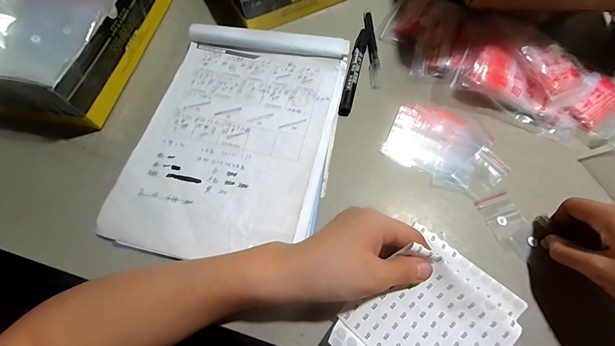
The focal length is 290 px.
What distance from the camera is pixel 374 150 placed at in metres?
0.35

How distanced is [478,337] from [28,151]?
20.68 inches

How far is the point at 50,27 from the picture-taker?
36.8 centimetres

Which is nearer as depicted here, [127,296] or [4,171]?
[127,296]

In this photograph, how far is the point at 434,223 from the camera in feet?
1.03

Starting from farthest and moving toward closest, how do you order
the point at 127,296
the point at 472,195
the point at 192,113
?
the point at 192,113 → the point at 472,195 → the point at 127,296

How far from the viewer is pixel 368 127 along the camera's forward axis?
366mm

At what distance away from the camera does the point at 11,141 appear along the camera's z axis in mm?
362

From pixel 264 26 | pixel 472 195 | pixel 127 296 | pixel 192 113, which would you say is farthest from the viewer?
pixel 264 26

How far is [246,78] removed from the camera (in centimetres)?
38.3

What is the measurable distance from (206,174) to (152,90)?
5.64 inches

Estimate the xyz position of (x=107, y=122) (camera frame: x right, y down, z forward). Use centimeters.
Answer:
(-25.1, -6.3, 36.9)

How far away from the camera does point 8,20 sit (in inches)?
14.39

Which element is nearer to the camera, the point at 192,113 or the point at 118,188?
the point at 118,188

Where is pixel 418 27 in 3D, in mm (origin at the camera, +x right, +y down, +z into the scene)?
(150, -196, 396)

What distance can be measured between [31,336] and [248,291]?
177 mm

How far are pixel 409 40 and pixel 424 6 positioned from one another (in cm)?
6.1

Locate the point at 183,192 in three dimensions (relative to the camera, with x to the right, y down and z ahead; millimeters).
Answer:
(-137, 22, 326)

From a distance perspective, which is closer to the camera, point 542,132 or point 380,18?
point 542,132

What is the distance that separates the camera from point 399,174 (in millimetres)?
340

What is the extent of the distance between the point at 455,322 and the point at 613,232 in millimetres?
143

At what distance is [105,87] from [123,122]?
0.04 meters

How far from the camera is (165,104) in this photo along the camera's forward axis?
36.9 centimetres
